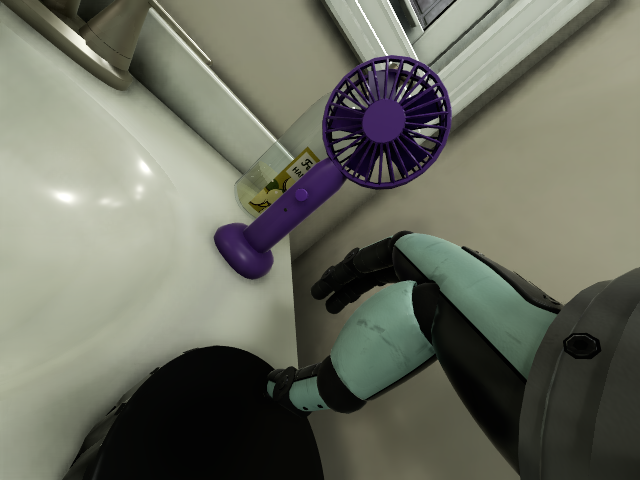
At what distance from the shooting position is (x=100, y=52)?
0.781 ft

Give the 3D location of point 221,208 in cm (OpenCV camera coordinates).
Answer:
(-10.4, -3.3, 27.5)

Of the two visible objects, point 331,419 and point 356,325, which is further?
point 331,419

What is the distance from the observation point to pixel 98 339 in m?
0.122

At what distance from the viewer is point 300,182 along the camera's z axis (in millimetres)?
217

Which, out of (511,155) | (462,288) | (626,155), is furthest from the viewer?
(511,155)

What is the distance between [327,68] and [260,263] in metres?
0.283

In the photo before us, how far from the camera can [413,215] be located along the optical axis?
35.8cm

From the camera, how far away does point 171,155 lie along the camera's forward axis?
26.3 centimetres

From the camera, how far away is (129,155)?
23.4 cm

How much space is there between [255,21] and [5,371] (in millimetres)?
383

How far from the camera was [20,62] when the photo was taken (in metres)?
0.204

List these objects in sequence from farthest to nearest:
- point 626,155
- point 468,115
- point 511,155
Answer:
point 468,115
point 511,155
point 626,155

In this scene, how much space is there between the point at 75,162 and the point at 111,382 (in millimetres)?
213

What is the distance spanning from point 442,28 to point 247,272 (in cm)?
41.0

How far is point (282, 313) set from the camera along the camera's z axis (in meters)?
0.240

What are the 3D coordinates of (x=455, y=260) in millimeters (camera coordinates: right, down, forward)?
(41, 6, 78)

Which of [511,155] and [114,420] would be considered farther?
[511,155]

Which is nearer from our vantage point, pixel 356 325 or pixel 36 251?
pixel 356 325

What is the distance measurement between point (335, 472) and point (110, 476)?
0.212 meters

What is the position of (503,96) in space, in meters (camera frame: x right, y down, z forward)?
(0.272, -0.213, 0.384)

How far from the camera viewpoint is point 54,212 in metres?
0.215

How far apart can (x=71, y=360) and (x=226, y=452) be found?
2.96 inches
